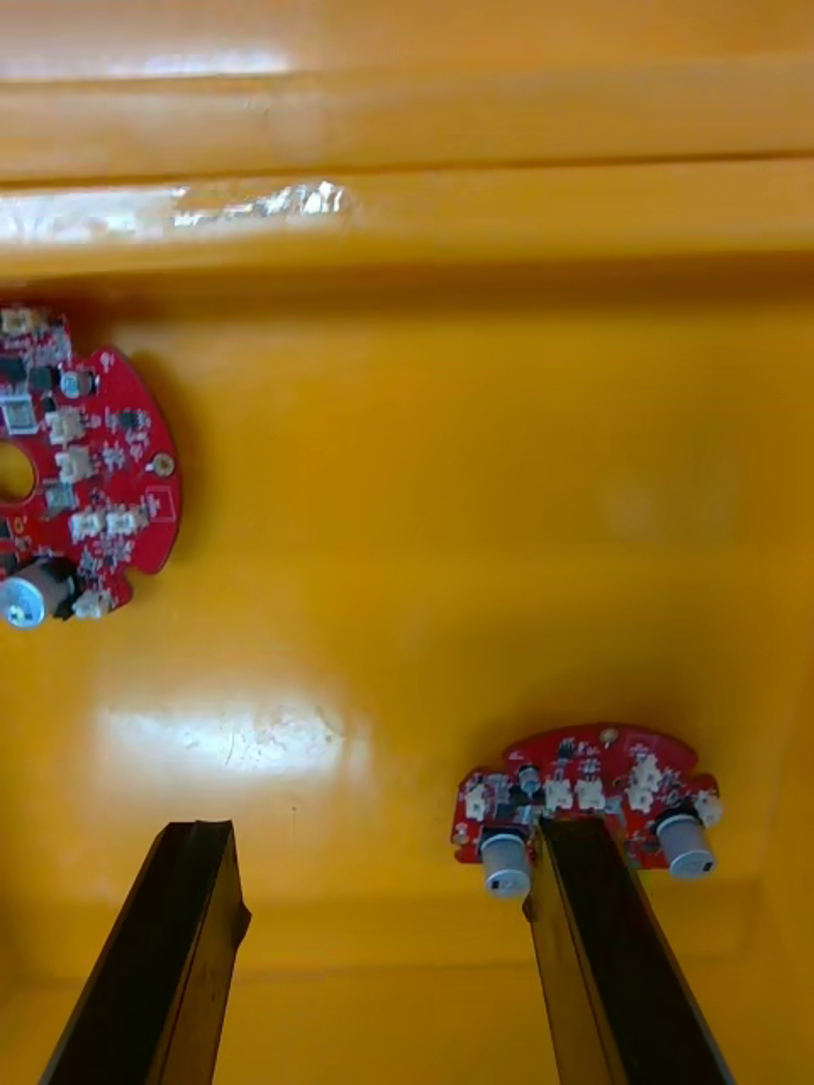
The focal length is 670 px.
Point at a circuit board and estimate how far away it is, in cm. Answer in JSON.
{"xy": [105, 477], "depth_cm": 18.6}
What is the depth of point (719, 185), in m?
0.117
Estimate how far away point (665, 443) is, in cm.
19.8
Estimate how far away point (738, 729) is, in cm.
23.3
